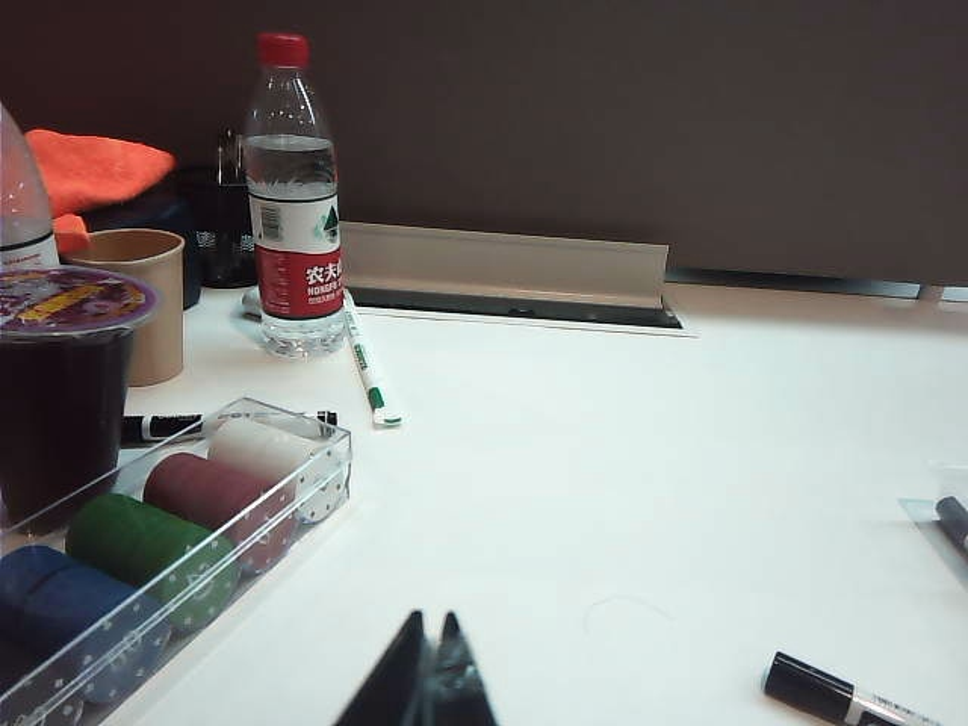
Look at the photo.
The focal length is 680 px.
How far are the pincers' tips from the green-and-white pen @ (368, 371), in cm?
42.5 cm.
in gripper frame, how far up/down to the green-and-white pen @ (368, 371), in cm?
Down 17.2 cm.
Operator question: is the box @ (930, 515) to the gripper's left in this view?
No.
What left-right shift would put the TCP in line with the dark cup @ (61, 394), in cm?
Left 18.4 cm.
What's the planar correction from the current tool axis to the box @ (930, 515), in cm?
Right 26.5 cm, down 19.8 cm.
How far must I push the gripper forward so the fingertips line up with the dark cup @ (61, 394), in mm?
193 mm.
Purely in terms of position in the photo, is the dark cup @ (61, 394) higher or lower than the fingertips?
Higher.
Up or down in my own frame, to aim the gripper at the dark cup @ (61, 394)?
Down.
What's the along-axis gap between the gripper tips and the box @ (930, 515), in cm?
25.4 cm.
